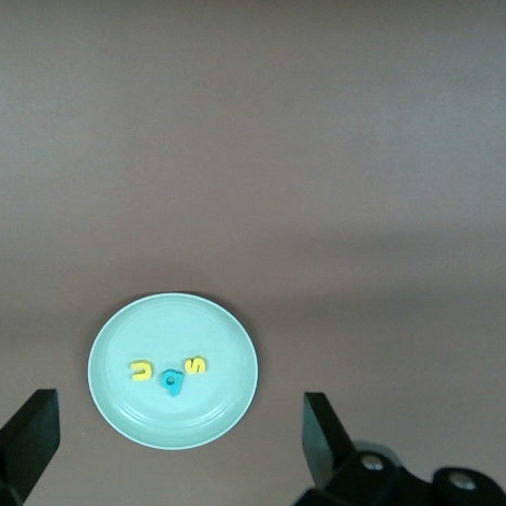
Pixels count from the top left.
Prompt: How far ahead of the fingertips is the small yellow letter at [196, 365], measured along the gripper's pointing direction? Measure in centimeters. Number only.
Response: 32.2

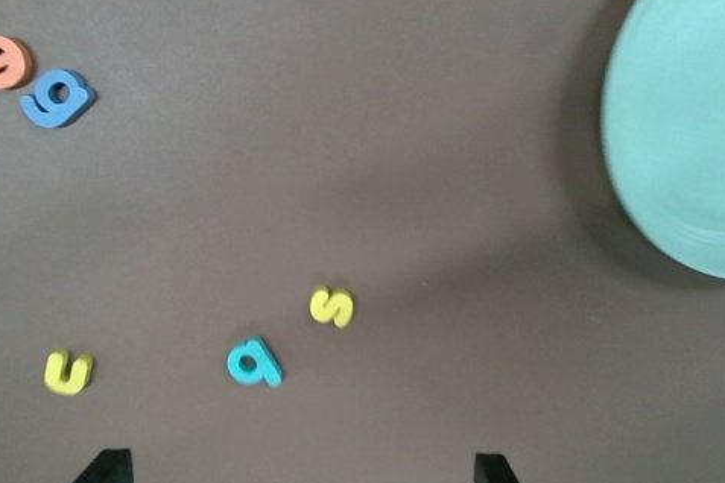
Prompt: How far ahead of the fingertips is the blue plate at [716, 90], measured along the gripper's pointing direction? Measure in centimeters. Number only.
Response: 17.0

